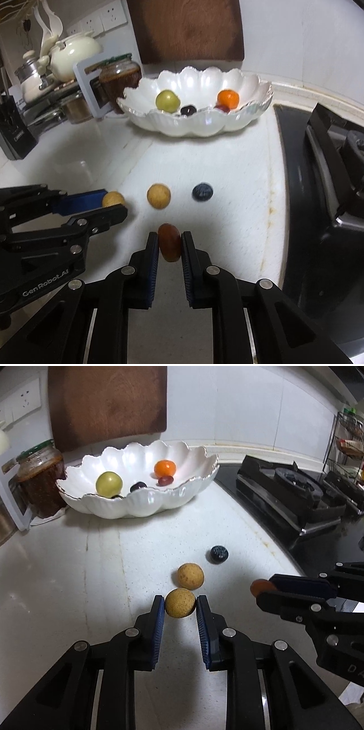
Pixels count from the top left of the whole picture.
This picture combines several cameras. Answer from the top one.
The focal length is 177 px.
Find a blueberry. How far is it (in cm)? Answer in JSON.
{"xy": [203, 191], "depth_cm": 18.3}
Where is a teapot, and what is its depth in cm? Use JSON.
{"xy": [72, 55], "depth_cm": 30.0}
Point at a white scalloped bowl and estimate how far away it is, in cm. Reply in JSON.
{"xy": [195, 127], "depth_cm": 21.5}
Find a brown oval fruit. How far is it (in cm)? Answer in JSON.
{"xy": [169, 246], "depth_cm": 11.1}
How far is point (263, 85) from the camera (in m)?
0.25
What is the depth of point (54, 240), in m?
0.09
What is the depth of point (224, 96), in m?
0.28
